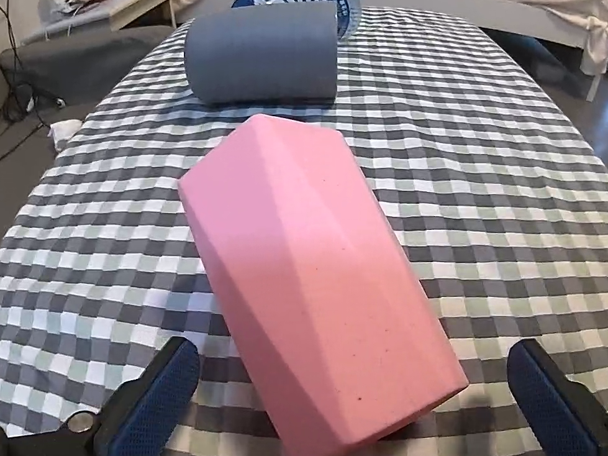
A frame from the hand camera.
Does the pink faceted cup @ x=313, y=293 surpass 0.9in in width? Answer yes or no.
Yes

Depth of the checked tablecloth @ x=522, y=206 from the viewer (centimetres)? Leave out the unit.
19.2

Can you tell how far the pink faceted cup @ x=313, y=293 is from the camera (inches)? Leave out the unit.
3.5

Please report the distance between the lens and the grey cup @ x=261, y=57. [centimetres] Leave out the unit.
21.9

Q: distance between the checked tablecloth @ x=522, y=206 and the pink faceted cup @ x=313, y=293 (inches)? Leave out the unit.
5.8

